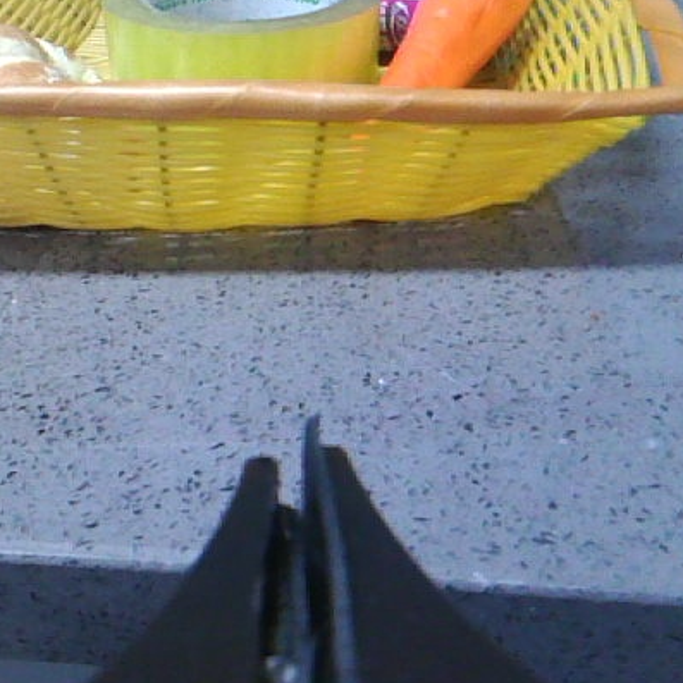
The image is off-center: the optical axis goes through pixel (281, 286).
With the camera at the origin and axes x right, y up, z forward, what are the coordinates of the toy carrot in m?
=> (0.066, 0.100, 0.320)
